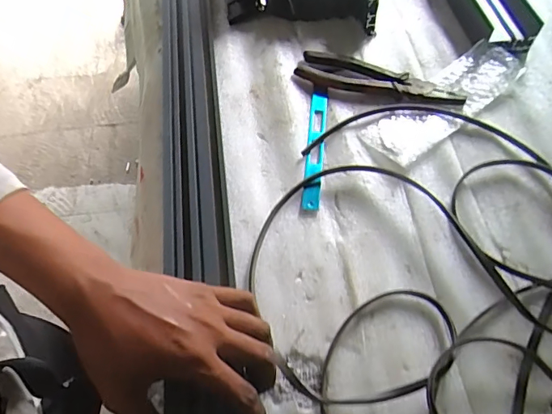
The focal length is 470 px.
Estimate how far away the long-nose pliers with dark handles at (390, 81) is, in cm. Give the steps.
Opposite edges: (297, 64), (466, 97)
True span ~ 21.7 cm
Span in pixels = sqrt((466 - 297)**2 + (97 - 64)**2) = 172 px
Distance from the camera = focal length * true span / span in pixels = 470 * 21.7 / 172 = 59.3 cm
